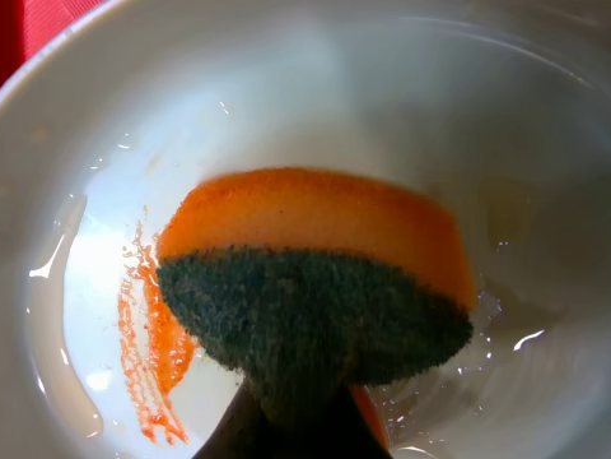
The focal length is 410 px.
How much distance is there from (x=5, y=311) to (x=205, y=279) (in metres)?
0.061

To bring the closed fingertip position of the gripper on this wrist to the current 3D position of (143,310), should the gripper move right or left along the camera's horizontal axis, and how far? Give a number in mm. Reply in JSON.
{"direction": "left", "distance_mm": 38}

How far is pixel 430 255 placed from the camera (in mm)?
83

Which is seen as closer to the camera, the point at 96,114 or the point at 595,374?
the point at 96,114

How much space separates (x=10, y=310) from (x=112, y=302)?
23 millimetres

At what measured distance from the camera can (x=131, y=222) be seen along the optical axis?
3.66 inches

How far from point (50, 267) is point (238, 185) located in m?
0.052

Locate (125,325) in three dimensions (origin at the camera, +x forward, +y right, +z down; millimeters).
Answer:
(105, -47, 25)

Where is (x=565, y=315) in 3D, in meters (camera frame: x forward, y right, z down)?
(0.106, 0.066, 0.022)

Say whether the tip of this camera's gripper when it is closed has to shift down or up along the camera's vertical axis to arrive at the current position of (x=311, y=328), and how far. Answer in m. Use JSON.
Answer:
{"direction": "up", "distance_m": 0.017}

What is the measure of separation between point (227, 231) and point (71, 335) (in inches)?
2.45

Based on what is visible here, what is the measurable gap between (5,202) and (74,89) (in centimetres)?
2.9

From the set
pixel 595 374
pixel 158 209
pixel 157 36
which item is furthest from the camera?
pixel 595 374

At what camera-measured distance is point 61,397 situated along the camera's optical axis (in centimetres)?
11.4

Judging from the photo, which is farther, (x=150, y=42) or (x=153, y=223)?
(x=153, y=223)

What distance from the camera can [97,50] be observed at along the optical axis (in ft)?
0.229

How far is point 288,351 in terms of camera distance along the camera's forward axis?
0.070 m

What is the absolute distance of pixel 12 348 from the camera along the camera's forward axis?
0.331 ft

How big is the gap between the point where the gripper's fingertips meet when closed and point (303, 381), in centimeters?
2.7

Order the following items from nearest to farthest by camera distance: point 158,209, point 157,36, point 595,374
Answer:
point 157,36 < point 158,209 < point 595,374

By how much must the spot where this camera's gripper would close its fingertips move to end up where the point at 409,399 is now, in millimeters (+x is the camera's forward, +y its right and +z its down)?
(21, 32, 14)

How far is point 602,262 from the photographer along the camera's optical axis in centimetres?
9.8

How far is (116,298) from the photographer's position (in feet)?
0.334

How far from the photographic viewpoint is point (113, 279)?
3.91 inches

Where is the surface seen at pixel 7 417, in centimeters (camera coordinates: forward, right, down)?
(10.6, -7.9, 4.9)

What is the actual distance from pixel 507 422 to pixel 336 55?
4.39 inches
